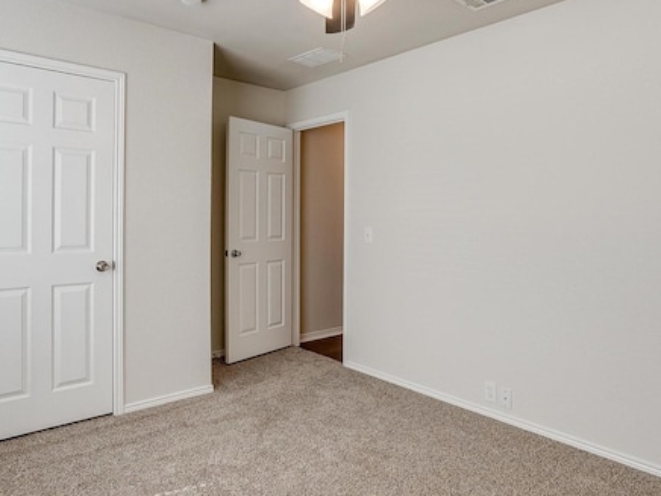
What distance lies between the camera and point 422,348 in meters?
3.42

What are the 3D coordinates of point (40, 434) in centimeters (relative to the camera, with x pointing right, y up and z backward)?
(-164, -105, -276)

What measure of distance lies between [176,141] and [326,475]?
7.38 ft

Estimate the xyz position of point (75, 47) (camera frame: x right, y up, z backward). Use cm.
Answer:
(-152, 119, -274)

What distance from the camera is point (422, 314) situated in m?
3.41

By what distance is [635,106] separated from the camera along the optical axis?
2315 millimetres

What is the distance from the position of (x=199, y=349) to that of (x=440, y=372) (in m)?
1.69

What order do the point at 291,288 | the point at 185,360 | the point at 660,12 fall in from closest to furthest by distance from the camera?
the point at 660,12 → the point at 185,360 → the point at 291,288

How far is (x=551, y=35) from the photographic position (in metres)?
2.62

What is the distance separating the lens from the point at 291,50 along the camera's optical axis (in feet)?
11.1

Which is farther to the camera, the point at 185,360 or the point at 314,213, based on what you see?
the point at 314,213

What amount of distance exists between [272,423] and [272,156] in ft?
7.56

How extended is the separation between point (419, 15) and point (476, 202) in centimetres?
121

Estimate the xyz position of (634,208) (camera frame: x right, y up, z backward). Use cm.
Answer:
(153, 20, -235)

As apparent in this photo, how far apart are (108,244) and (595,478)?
294 centimetres

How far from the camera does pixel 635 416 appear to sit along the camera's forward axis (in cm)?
241

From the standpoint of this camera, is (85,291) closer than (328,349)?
Yes

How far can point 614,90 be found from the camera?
7.81 ft

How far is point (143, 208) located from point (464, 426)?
7.92ft

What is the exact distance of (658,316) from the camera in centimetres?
231

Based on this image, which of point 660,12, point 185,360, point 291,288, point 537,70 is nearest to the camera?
point 660,12

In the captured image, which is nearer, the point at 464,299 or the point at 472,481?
the point at 472,481

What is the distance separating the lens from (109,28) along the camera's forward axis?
2.85 meters
